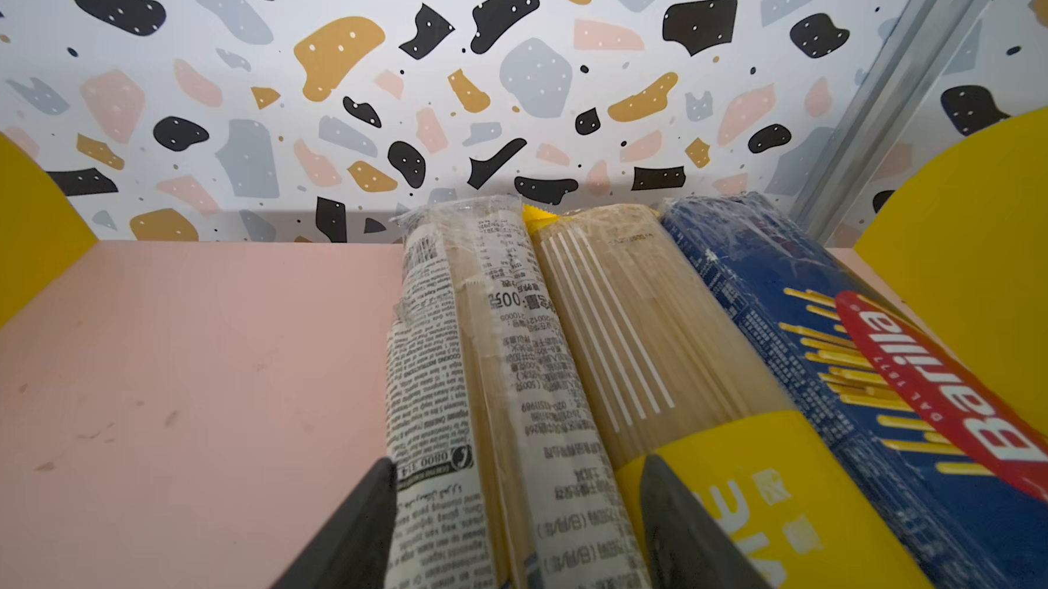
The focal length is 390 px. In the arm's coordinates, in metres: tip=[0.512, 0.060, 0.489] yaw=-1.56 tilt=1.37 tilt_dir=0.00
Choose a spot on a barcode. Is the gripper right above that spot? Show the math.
Barcode: at (424, 251)
Where the gripper would land: (511, 525)
Offset right in the image ≈ -0.045 m
Offset up in the image ≈ 0.115 m
Image right, in the arm's axes = (cos(yaw), sin(yaw)) = (cos(-1.56), sin(-1.56)) = (0.011, -1.000)
Image up, in the arm's axes = (-sin(yaw), cos(yaw)) = (1.000, 0.011)
Move = offset right × image right + offset up × image up = -0.045 × (0.011, -1.000) + 0.115 × (1.000, 0.011) = (0.115, 0.046) m
Target = tip + move = (0.512, 0.060) + (0.115, 0.046) = (0.627, 0.106) m
Length of the move = √(0.115² + 0.046²) = 0.124 m
Lined up (within 0.02 m)? 0.124 ≥ 0.02, so no
